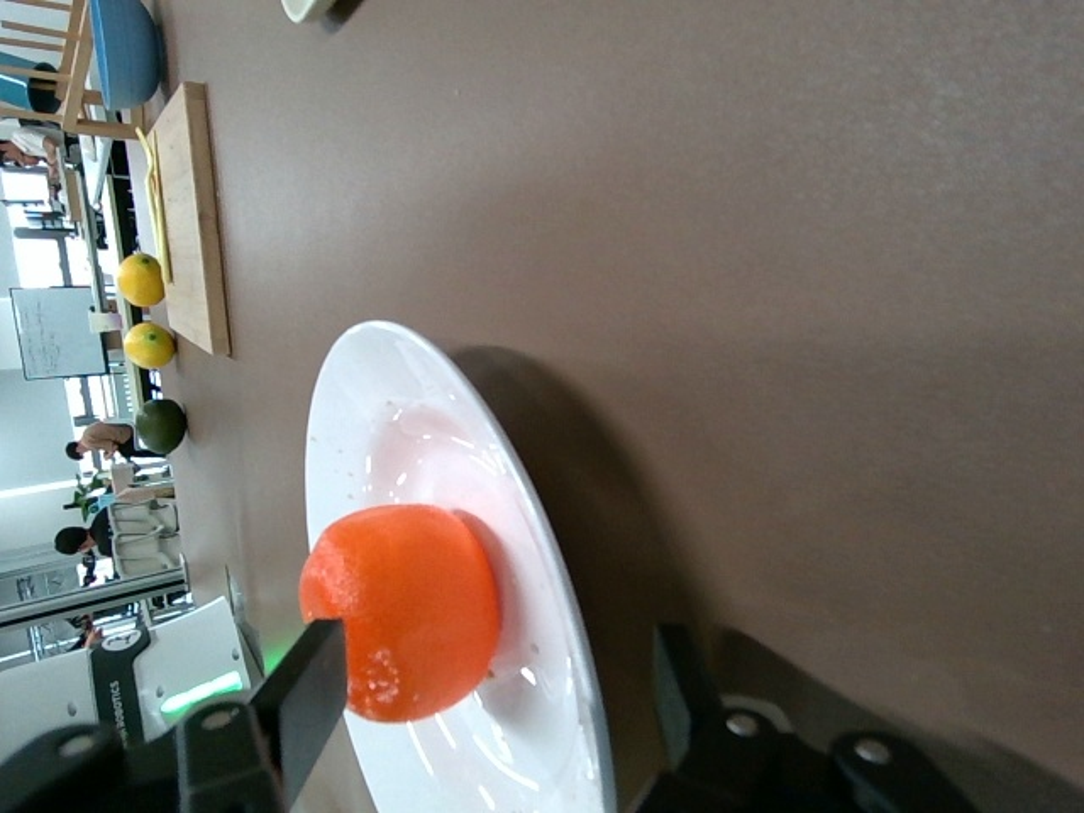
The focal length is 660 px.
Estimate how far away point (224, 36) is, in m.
0.487
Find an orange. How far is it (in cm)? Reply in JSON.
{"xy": [400, 571], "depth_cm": 20.6}
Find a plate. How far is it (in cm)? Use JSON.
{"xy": [400, 427], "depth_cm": 25.4}
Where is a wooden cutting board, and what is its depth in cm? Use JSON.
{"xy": [182, 127], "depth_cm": 58.6}
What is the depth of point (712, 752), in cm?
10.2
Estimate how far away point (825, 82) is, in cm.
11.9
